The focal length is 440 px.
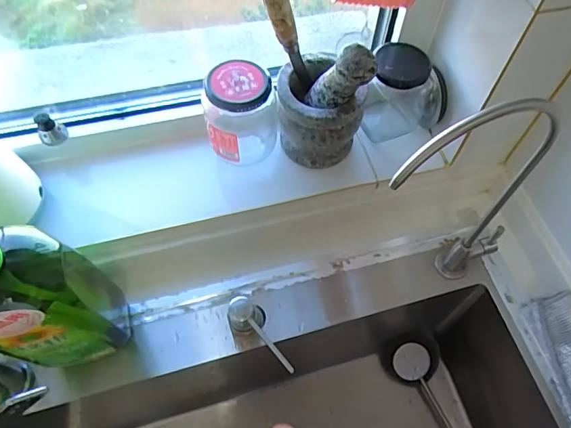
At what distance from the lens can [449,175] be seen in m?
0.600

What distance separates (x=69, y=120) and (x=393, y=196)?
421 mm

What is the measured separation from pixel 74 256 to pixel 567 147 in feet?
1.702

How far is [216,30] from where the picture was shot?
0.751m

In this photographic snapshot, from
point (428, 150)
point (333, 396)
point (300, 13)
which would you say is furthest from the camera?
point (300, 13)

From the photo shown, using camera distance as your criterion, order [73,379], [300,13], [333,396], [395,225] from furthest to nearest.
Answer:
1. [300,13]
2. [333,396]
3. [395,225]
4. [73,379]

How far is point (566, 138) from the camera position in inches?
18.99

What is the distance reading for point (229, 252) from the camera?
0.606 metres

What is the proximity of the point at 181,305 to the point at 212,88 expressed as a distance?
259 mm

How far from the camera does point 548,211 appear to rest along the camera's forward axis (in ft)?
1.750

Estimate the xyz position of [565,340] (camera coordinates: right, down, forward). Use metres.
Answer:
(0.330, 0.150, 0.503)

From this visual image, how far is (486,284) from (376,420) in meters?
0.279

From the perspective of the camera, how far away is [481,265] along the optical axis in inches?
22.44

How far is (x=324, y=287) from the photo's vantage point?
79.6 centimetres

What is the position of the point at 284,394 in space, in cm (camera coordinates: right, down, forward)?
(-0.1, 28.3, 69.6)

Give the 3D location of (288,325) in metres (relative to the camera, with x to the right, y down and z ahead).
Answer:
(0.007, 0.192, 0.764)

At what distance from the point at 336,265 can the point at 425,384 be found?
10.61 inches

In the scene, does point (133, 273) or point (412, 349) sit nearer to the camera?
point (133, 273)

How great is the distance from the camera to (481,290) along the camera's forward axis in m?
0.567

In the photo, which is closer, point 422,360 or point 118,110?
point 118,110

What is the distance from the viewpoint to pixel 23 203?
0.490m

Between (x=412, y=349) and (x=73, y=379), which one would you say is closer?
(x=73, y=379)

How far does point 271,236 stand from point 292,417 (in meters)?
0.291
